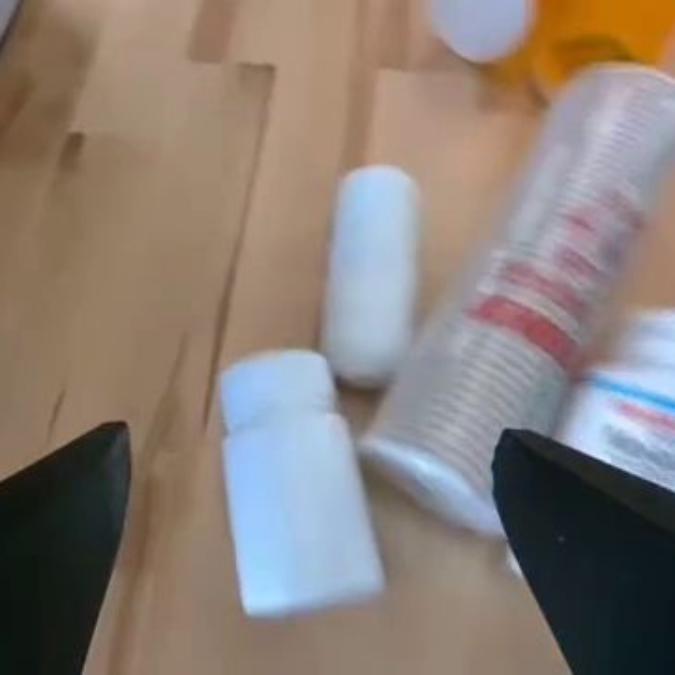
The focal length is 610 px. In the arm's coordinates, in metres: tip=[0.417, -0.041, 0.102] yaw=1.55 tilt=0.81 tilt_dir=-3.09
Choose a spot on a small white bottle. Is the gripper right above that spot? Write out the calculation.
Small white bottle: pixel (295, 482)
Going straight down, the gripper lands at: (313, 520)
Gap right in the picture ≈ -0.005 m
Gap up in the picture ≈ 0.012 m
Picture right, in the arm's axes = (cos(yaw), sin(yaw)) = (cos(1.55), sin(1.55)) = (0.021, 1.000)
Picture up, in the arm's axes = (-sin(yaw), cos(yaw)) = (-1.000, 0.021)
Move = gap right · picture right + gap up · picture up = -0.005 · (0.021, 1.000) + 0.012 · (-1.000, 0.021) = (-0.012, -0.005) m
New position = tip + move = (0.417, -0.041) + (-0.012, -0.005) = (0.405, -0.046) m
Distance to move = √((-0.012)² + (-0.005)²) = 0.013 m
Lined up (within 0.02 m)? 0.013 < 0.02, so yes
